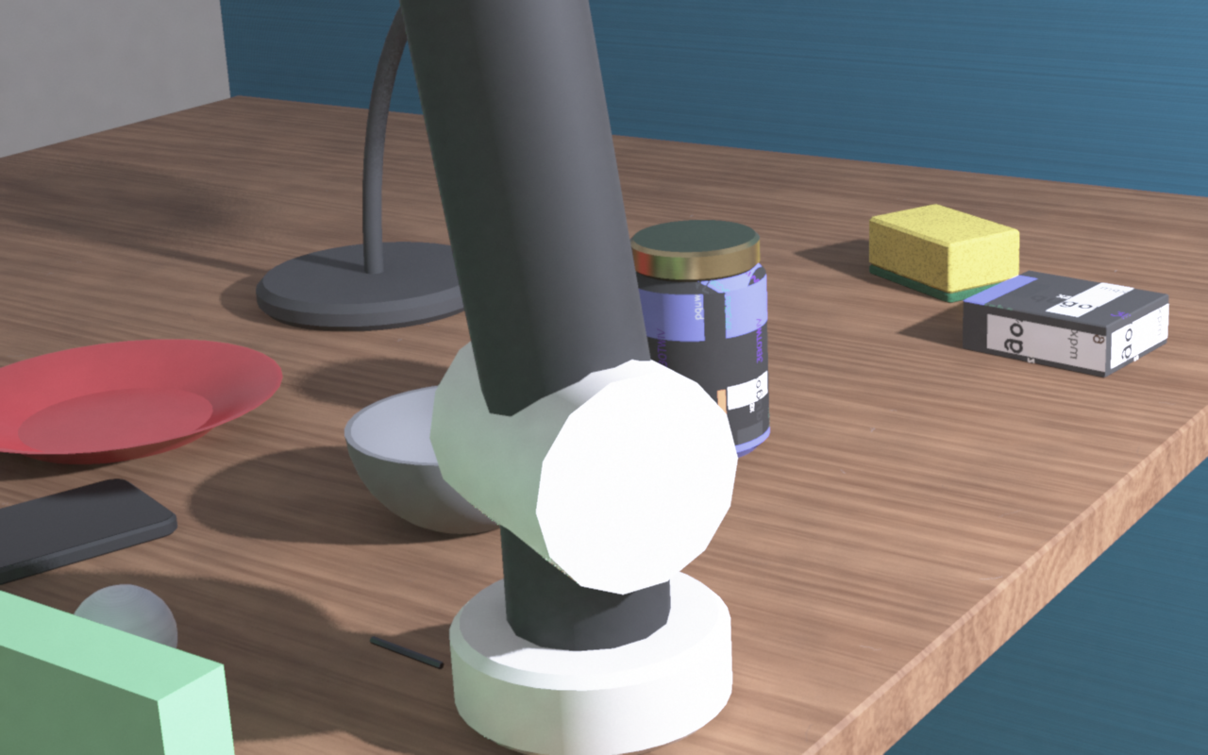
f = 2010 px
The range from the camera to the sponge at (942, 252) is 123 centimetres.
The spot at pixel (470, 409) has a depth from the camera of 74 centimetres.
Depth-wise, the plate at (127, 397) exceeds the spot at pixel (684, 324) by 16 centimetres.
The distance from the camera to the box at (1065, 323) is 110 centimetres.
